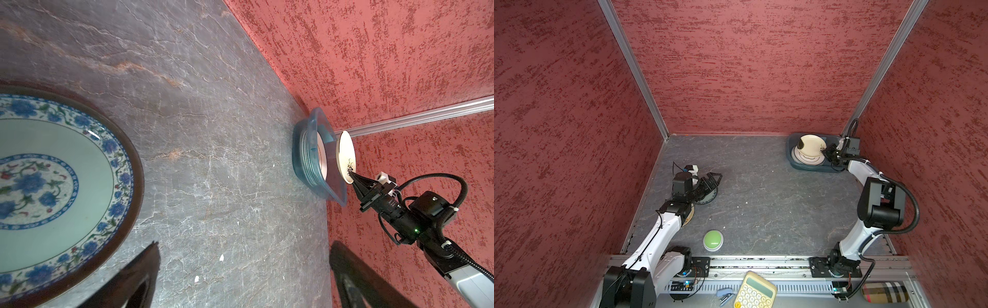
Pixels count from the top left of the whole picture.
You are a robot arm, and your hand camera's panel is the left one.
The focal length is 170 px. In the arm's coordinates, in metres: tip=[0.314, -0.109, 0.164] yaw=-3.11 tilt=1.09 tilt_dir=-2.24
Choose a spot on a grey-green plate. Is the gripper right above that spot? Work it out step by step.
Grey-green plate: at (53, 187)
Spot straight below the gripper: (130, 231)
Offset right in the picture ≈ -0.066 m
Offset up in the picture ≈ 0.039 m
Picture right, in the arm's axes = (cos(yaw), sin(yaw)) = (cos(-3.11), sin(-3.11)) = (-1.000, -0.032)
Picture up, in the arm's axes = (-sin(yaw), cos(yaw)) = (0.032, -1.000)
Move = offset right · picture right + offset up · picture up = -0.066 · (-1.000, -0.032) + 0.039 · (0.032, -1.000) = (0.067, -0.037) m
Goal = tip + move = (0.314, -0.109) + (0.067, -0.037) = (0.381, -0.146) m
Distance to move = √(0.067² + (-0.037)²) = 0.077 m
Lined up (within 0.02 m)? 0.077 ≥ 0.02, so no
